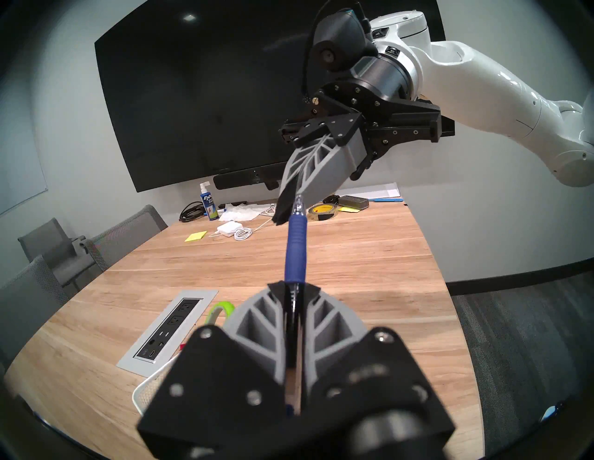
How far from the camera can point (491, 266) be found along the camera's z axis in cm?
115.3

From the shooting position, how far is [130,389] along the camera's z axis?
321 millimetres

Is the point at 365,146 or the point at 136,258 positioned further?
the point at 136,258

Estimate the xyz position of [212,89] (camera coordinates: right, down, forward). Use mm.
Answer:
(-368, -617, 933)

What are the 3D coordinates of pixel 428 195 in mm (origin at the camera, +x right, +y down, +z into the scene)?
(655, -163, 1066)

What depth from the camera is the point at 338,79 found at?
0.545ft

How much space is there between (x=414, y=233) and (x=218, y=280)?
0.558 meters

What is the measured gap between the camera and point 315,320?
0.287ft

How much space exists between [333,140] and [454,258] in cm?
135.1

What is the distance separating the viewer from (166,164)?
3.752 feet

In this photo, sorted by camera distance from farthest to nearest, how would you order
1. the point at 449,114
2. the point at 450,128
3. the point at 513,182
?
the point at 513,182 → the point at 450,128 → the point at 449,114

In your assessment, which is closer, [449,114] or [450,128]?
[449,114]

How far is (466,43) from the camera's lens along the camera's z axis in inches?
27.99

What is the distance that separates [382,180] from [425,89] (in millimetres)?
898

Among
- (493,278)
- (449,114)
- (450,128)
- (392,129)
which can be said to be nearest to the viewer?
(392,129)

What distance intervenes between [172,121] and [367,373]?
4.238ft

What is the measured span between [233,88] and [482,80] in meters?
0.968

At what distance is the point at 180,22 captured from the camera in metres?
0.814

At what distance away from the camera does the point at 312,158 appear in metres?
0.164

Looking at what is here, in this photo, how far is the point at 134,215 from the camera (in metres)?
1.078

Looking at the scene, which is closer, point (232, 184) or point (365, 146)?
point (365, 146)

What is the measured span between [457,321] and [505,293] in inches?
52.02

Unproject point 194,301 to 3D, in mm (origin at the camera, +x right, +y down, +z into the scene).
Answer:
(-247, 180, 532)
